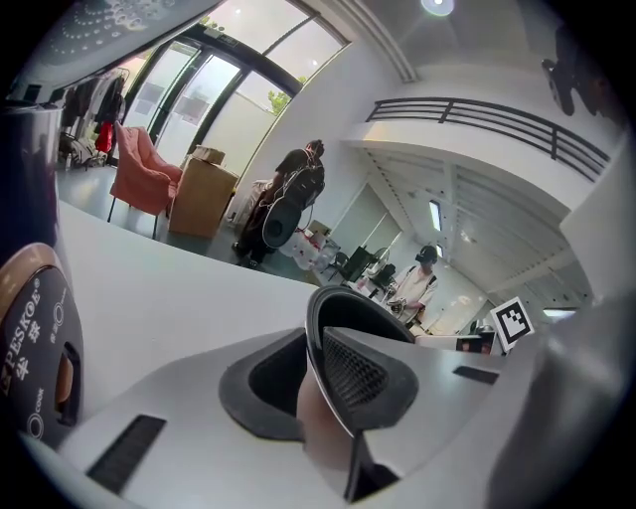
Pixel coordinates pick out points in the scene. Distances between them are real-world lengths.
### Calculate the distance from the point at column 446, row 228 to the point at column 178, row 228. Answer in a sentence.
distance from the point at column 446, row 228 to the point at column 178, row 228 is roughly 17.1 ft

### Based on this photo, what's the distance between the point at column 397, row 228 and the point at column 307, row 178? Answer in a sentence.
The distance from the point at column 397, row 228 to the point at column 307, row 178 is 16.0 ft.

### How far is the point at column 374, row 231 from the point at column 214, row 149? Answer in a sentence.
The point at column 374, row 231 and the point at column 214, row 149 sit about 14.7 ft from each other.

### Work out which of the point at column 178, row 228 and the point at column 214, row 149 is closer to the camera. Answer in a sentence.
The nearer to the camera, of the point at column 178, row 228 and the point at column 214, row 149, is the point at column 214, row 149.

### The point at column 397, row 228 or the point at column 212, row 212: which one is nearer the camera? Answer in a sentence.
Out of the point at column 397, row 228 and the point at column 212, row 212, closest to the camera is the point at column 212, row 212.

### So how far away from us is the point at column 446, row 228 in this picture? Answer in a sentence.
From the viewpoint of this photo, the point at column 446, row 228 is 10.0 ft away.

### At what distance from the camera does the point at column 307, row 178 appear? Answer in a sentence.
The point at column 307, row 178 lies at roughly 4.1 ft from the camera.

